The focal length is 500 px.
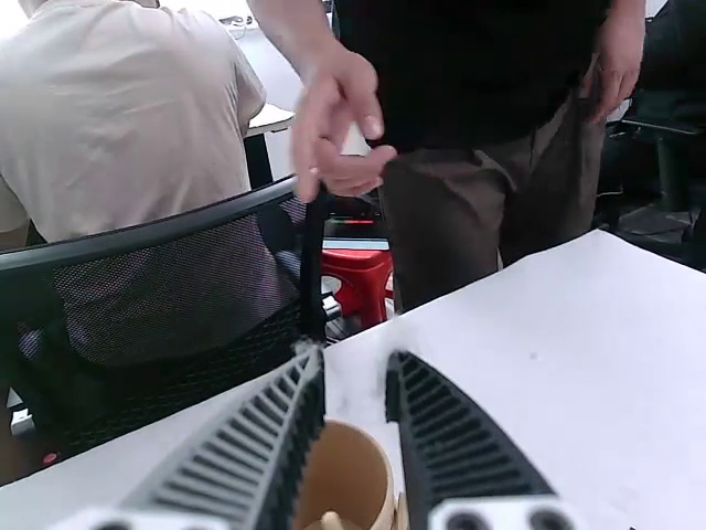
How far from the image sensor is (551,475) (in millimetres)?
425

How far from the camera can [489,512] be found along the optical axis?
0.240ft

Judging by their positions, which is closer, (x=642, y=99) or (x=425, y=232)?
(x=425, y=232)

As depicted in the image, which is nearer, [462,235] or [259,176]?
[462,235]

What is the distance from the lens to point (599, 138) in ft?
2.569

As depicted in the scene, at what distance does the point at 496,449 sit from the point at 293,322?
79.2cm

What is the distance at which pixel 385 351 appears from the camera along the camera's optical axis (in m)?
0.589

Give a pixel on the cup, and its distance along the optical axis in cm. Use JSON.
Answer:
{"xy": [356, 476], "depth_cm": 27.8}

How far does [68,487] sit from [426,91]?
602 mm

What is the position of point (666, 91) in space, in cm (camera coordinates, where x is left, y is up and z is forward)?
(-95.3, 52.9, 151.2)

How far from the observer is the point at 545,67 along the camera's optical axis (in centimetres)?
65.6

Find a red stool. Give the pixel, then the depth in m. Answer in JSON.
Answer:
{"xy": [359, 276], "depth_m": 1.465}

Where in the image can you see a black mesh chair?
(164, 298)

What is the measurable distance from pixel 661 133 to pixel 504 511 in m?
1.768

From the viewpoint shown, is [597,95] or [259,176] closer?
[597,95]

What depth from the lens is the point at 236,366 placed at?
82.1 cm

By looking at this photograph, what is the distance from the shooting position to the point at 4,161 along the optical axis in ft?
2.242

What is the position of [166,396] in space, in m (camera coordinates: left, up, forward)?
(0.290, -0.203, 0.776)

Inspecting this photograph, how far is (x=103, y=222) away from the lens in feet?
2.391

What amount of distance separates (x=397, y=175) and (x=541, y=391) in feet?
1.245
